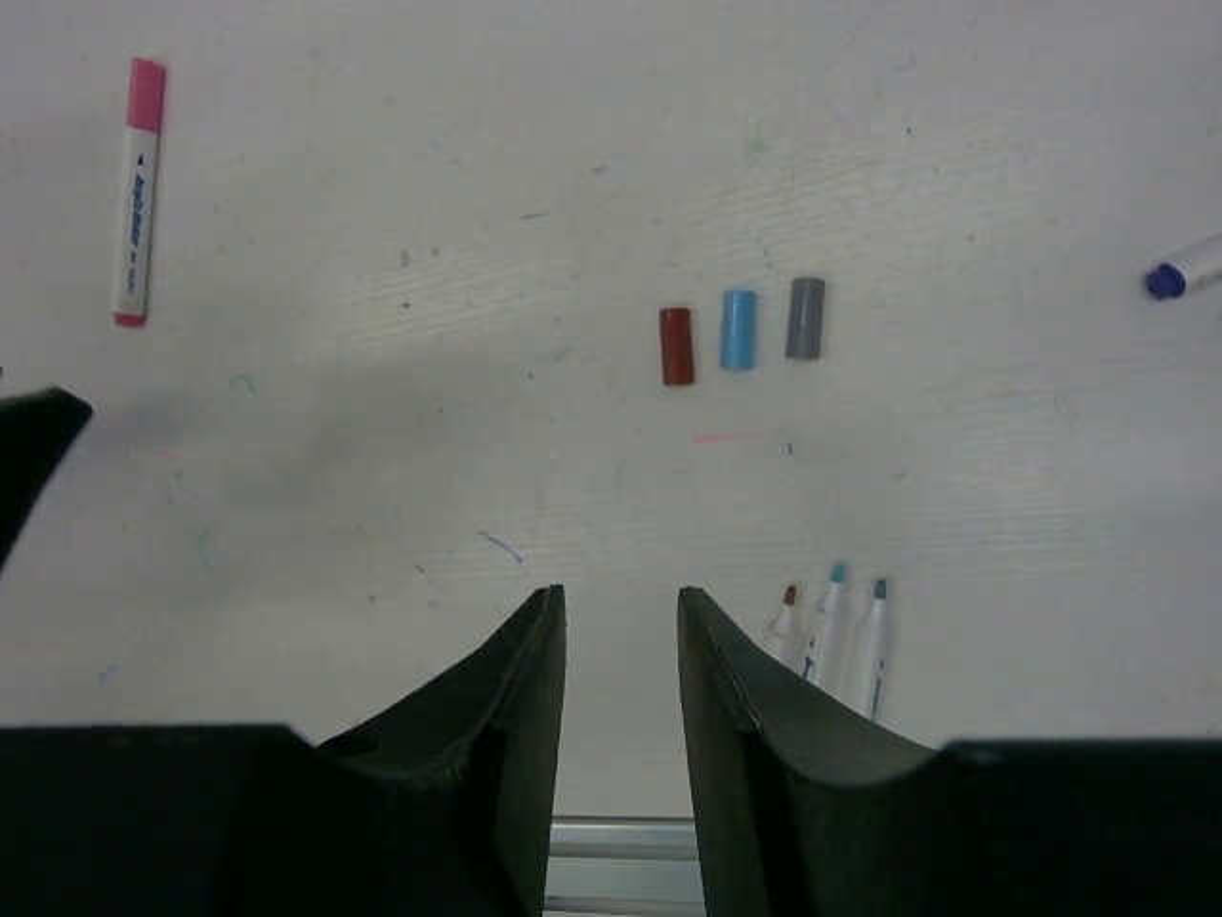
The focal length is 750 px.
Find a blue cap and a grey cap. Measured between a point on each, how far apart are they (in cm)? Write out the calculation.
Blue cap: at (739, 300), depth ≈ 28.9 cm
Grey cap: at (804, 342), depth ≈ 28.4 cm
Offset in the image plane ≈ 2.9 cm
Depth offset = 28.9 - 28.4 = 0.5 cm
Total distance = √(offset in the image plane² + depth offset²) = √(2.9² + 0.5²) = 2.9 cm
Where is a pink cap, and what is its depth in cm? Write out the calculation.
Location: (146, 90)
Edges: (142, 129), (149, 61)
Apparent size = √((149 - 142)² + (129 - 61)²) = 68 px
True size ≈ 3.0 cm
Distance from the camera = focal length × true size / apparent size = 750 × 3.0 / 68 = 33.1 cm
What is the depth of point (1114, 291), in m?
0.26
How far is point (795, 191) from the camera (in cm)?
28.3
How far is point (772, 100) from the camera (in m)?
0.28
